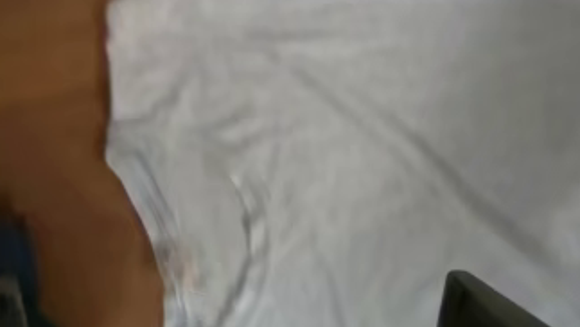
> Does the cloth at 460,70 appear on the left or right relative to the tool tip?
right
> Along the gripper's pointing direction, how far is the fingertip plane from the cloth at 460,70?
322 millimetres
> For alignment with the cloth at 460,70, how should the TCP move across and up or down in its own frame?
163 millimetres to the right, 97 millimetres down
